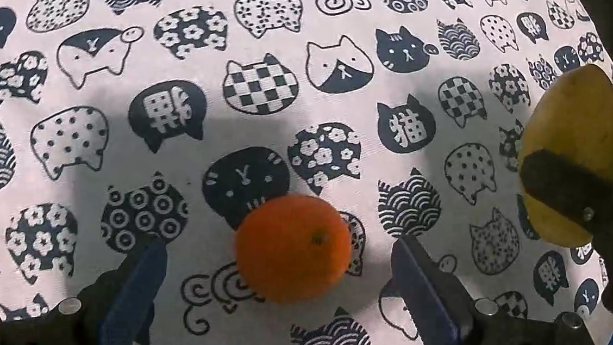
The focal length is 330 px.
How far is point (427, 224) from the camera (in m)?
0.16
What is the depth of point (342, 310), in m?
0.14
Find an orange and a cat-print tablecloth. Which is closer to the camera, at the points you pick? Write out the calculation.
Orange: at (292, 249), depth ~ 11.4 cm
Cat-print tablecloth: at (258, 8), depth ~ 18.6 cm
Depths: 11.4 < 18.6
Answer: orange
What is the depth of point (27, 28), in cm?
14.9
